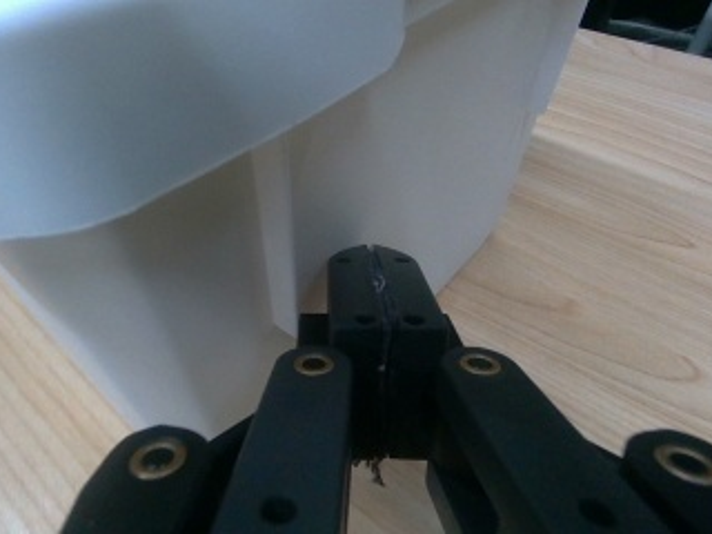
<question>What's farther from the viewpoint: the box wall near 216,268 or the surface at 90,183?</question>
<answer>In this photo, of the box wall near 216,268 and the surface at 90,183, the more distant one is the box wall near 216,268.</answer>
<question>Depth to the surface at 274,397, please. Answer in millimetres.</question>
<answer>From where the picture was taken, the surface at 274,397 is about 64 millimeters away.</answer>
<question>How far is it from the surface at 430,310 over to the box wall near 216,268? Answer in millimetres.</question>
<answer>Taking depth into account, the surface at 430,310 and the box wall near 216,268 are 36 millimeters apart.</answer>
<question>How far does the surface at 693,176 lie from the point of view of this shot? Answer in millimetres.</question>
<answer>The surface at 693,176 is at a depth of 240 millimeters.</answer>
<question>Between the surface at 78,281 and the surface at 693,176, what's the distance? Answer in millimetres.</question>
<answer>The surface at 78,281 and the surface at 693,176 are 268 millimeters apart.</answer>
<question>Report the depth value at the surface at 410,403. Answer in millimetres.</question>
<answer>Measured from the camera, the surface at 410,403 is 81 millimeters away.</answer>
